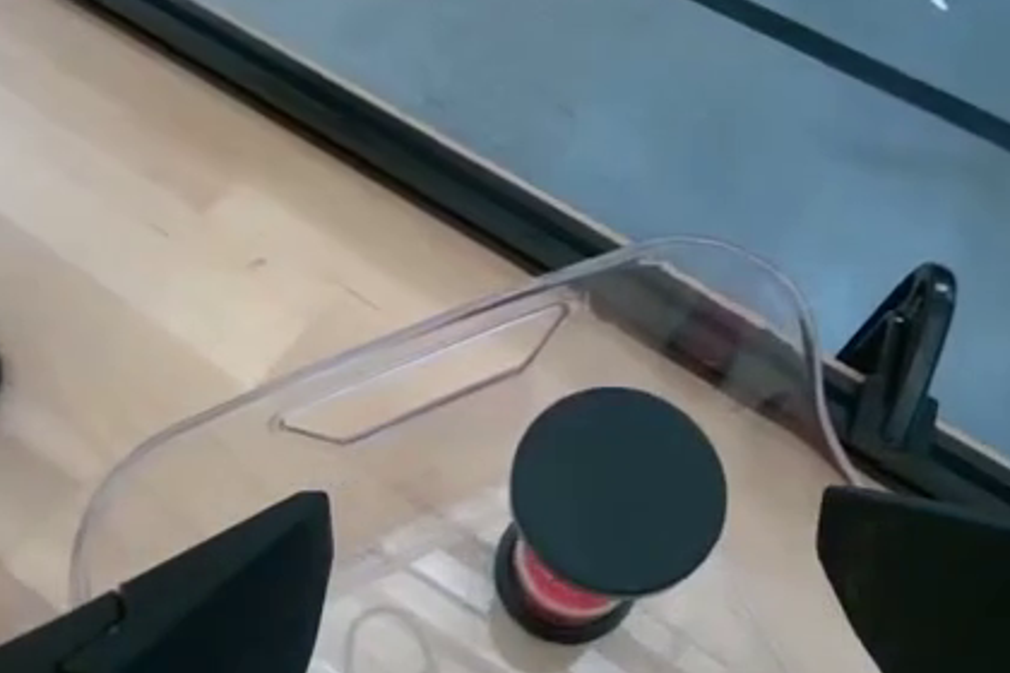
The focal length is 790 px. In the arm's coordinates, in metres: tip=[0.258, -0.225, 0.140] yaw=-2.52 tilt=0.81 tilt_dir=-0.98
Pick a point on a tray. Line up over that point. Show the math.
Tray: at (227, 445)
Where the gripper would land: (530, 665)
Gap right in the picture ≈ -0.105 m
Gap up in the picture ≈ 0.072 m
Picture right, in the arm's axes = (cos(yaw), sin(yaw)) = (cos(-2.52), sin(-2.52)) = (-0.813, -0.582)
Picture up, in the arm's axes = (-sin(yaw), cos(yaw)) = (0.582, -0.813)
Move = gap right × picture right + gap up × picture up = -0.105 × (-0.813, -0.582) + 0.072 × (0.582, -0.813) = (0.127, 0.003) m
New position = tip + move = (0.258, -0.225) + (0.127, 0.003) = (0.385, -0.222) m
Length of the move = √(0.127² + 0.003²) = 0.127 m
Lined up before the move (within 0.02 m)? 0.127 ≥ 0.02, so no
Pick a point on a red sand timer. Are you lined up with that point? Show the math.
Red sand timer: at (602, 522)
Where the gripper would land: (530, 665)
Gap right in the picture ≈ 0.009 m
Gap up in the picture ≈ 0.017 m
Picture right, in the arm's axes = (cos(yaw), sin(yaw)) = (cos(-2.52), sin(-2.52)) = (-0.813, -0.582)
Picture up, in the arm's axes = (-sin(yaw), cos(yaw)) = (0.582, -0.813)
Move = gap right × picture right + gap up × picture up = 0.009 × (-0.813, -0.582) + 0.017 × (0.582, -0.813) = (0.003, -0.019) m
New position = tip + move = (0.258, -0.225) + (0.003, -0.019) = (0.261, -0.244) m
Length of the move = √(0.003² + (-0.019)²) = 0.019 m
Lined up (within 0.02 m)? 0.019 < 0.02, so yes
